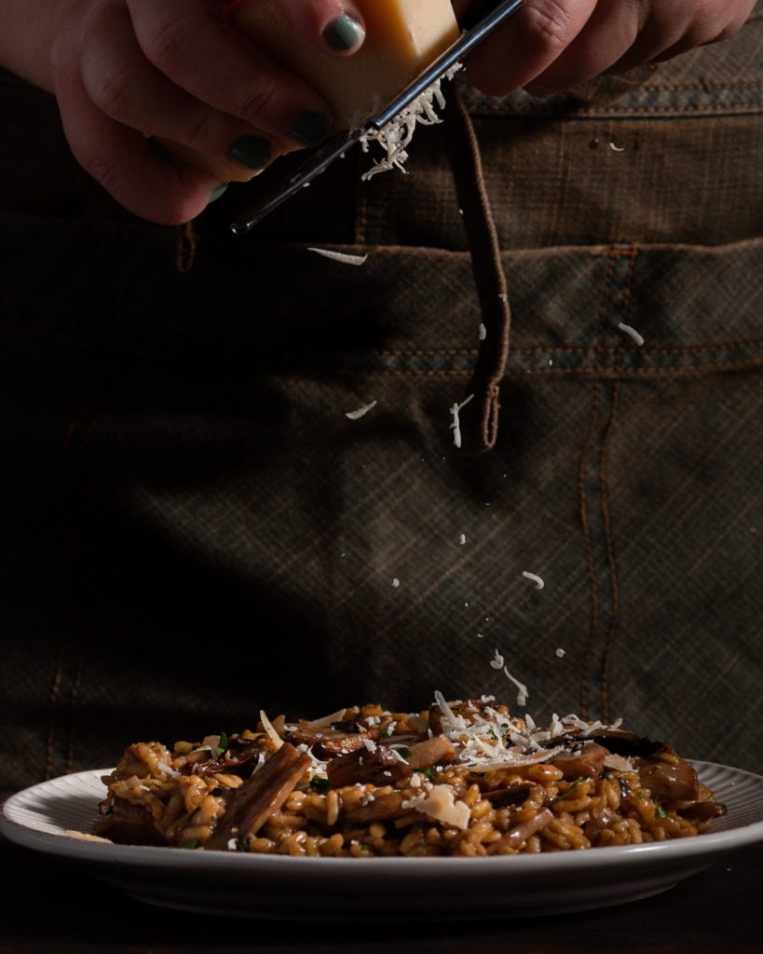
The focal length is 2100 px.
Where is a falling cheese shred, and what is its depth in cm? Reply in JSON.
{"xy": [340, 256], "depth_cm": 85.5}
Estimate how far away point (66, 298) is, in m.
0.896
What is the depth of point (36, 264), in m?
0.897
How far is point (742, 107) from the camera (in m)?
0.932
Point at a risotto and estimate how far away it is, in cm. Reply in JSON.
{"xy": [405, 784], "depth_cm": 66.7}
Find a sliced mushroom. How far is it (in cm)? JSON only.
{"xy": [259, 796], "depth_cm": 66.1}
